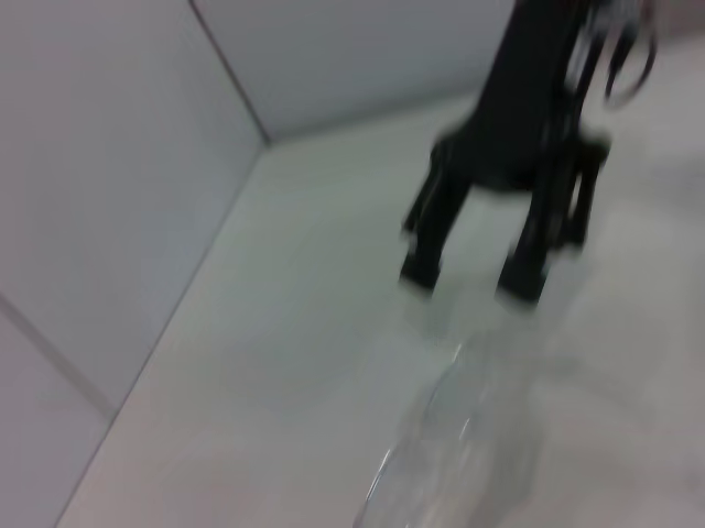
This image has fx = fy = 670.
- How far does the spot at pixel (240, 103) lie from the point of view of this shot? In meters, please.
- 0.792 meters.
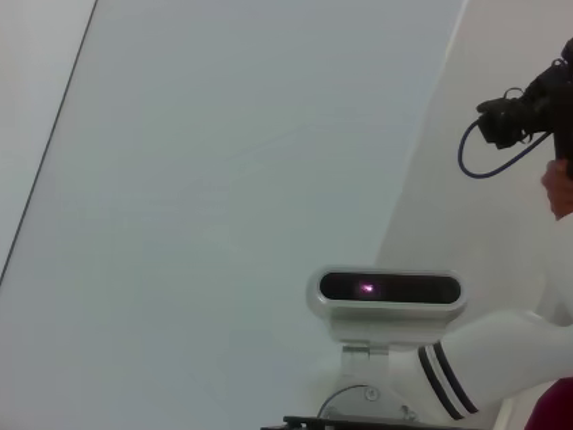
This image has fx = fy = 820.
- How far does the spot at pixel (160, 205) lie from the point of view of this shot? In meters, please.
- 0.943 meters.
